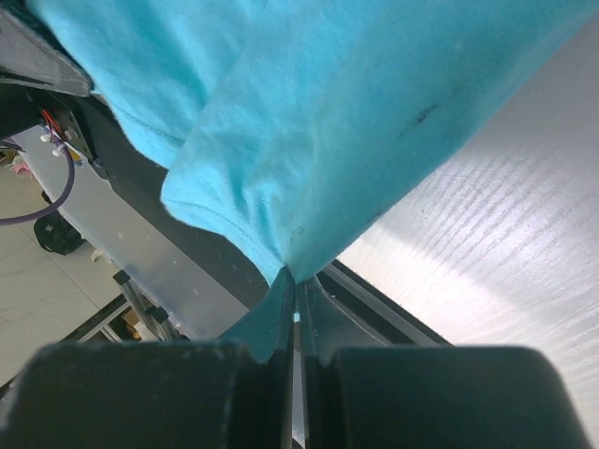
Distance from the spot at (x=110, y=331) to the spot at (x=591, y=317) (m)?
I'd say 2.701 m.

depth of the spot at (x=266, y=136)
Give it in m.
About 0.141 m from the camera.

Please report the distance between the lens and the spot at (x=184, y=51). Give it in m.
About 0.147 m.

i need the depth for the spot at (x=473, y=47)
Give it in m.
That's 0.099 m.

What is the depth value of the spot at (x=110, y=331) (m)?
2.358 m.

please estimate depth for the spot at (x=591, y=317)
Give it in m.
0.129 m from the camera.

